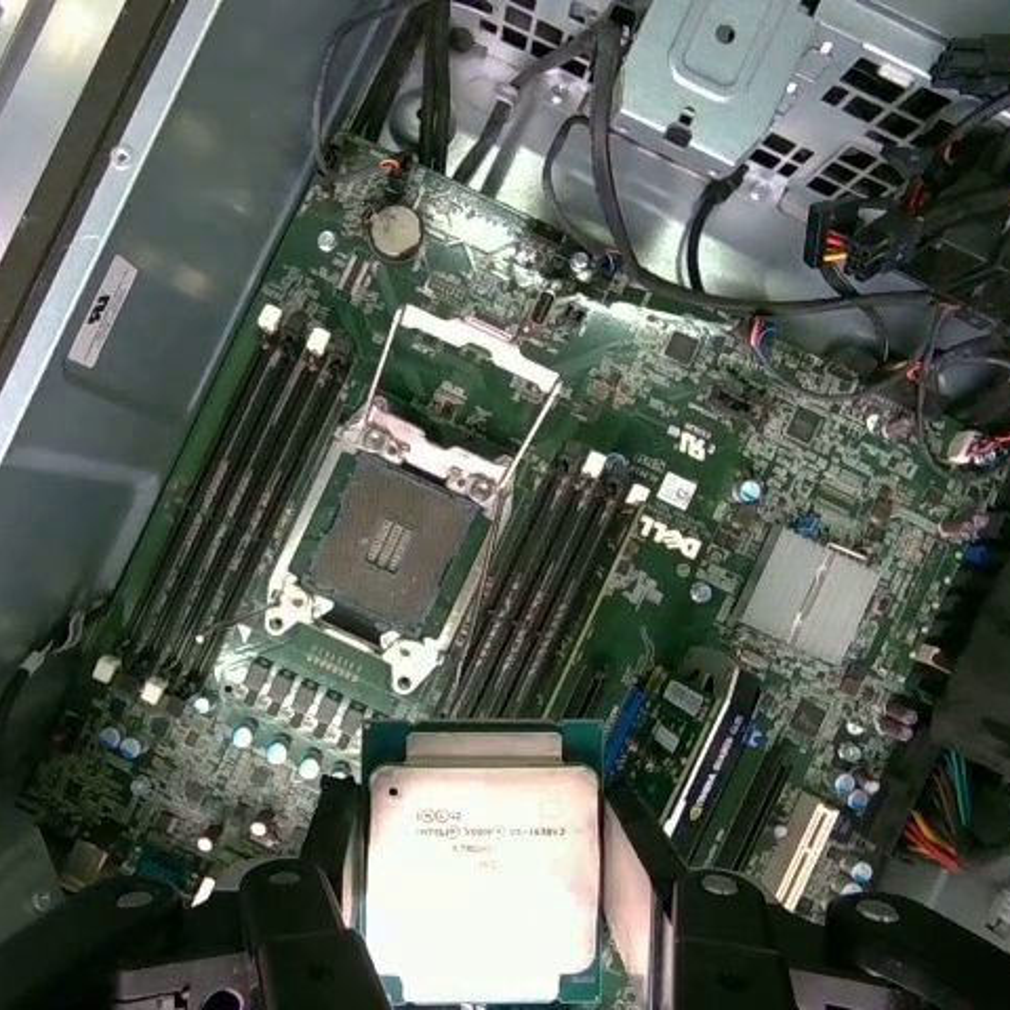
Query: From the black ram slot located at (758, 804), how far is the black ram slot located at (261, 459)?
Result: roughly 237 mm
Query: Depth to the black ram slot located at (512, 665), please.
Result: roughly 330 mm
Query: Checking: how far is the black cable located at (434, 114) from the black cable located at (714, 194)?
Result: roughly 120 mm
